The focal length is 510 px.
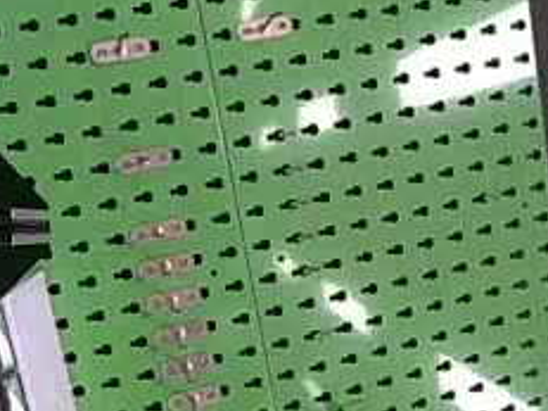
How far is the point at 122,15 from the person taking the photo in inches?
26.66

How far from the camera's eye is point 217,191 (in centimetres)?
71.5

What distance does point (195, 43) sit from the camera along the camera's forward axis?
27.80 inches

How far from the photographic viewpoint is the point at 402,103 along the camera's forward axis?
762mm

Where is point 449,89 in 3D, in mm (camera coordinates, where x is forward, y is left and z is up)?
(776, -259, 172)

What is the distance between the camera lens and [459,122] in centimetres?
78.2

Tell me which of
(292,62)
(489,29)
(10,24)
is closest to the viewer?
(10,24)

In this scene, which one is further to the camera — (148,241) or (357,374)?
(357,374)

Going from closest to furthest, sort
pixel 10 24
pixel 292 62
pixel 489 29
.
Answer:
pixel 10 24 < pixel 292 62 < pixel 489 29

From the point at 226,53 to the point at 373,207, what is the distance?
304mm

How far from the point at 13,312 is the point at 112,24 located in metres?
0.387

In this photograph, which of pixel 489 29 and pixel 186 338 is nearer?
pixel 186 338

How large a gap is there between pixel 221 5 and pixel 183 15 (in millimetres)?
54

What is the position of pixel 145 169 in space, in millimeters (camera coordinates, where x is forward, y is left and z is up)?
(693, 175, 48)

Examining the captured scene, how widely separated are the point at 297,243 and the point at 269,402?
0.786ft

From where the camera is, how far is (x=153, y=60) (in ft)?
2.256

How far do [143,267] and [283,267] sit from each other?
19.8cm

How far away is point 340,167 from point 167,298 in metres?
0.309

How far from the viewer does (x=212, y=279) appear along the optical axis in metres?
0.721

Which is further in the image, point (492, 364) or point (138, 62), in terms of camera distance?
point (492, 364)

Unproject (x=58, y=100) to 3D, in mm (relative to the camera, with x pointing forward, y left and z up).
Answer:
(666, 285, 138)

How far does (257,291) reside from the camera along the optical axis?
0.735 metres

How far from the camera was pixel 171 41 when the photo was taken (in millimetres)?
691
